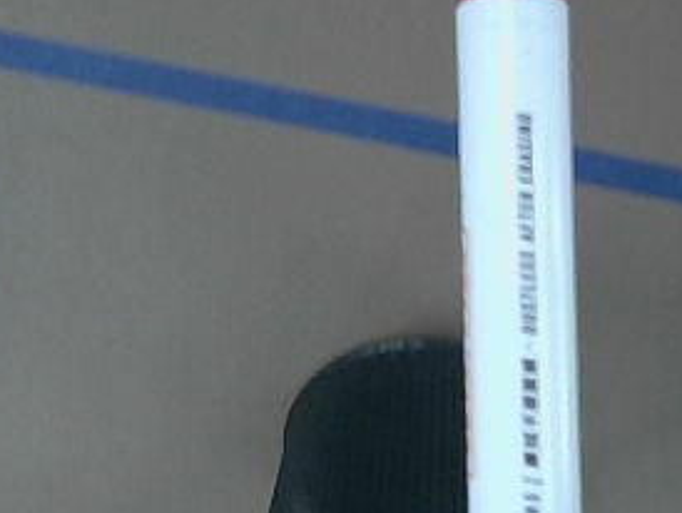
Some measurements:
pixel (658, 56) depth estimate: 0.296 m
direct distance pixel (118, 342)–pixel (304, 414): 0.062 m
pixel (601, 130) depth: 0.308 m
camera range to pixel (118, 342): 0.355 m
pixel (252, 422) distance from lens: 0.365 m
